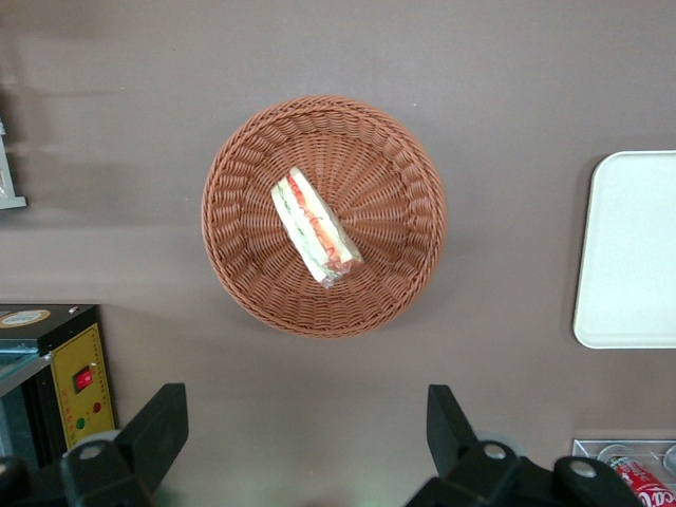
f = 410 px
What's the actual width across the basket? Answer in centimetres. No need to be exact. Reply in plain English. Close to 29 cm.
